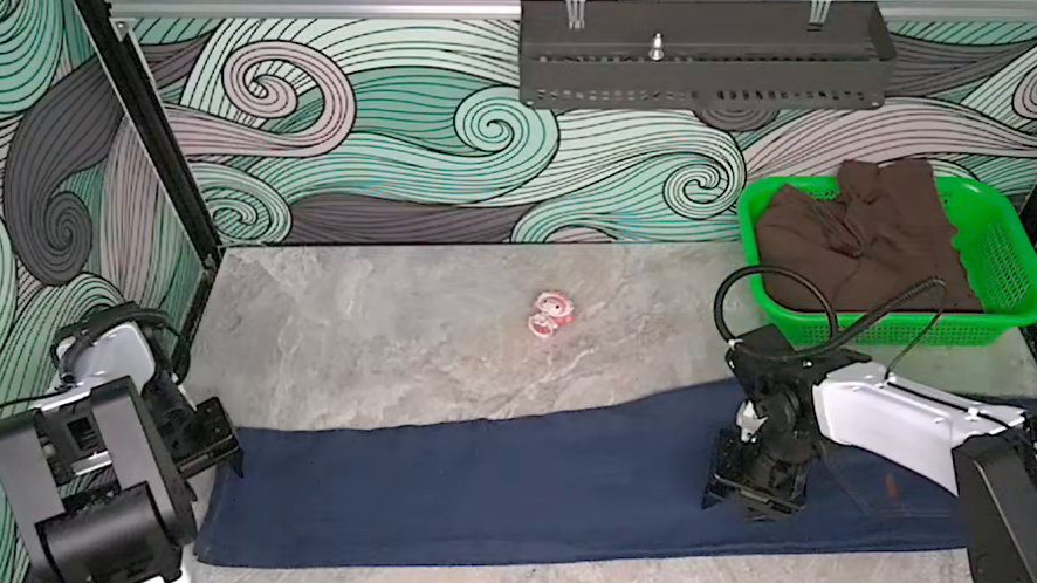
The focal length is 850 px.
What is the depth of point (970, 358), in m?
1.13
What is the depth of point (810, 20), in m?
0.98
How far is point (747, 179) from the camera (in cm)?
121.7
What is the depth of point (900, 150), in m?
1.18
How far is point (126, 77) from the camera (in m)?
1.04
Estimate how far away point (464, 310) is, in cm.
118.0
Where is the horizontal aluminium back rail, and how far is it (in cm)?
(644, 2), 94.7 cm
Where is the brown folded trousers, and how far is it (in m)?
(872, 245), 1.157 m
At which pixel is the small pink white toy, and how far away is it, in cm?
(551, 309), 113.4 cm
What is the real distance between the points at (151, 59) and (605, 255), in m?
0.65
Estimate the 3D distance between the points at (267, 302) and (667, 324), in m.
0.56
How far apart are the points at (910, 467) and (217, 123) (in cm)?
96.0
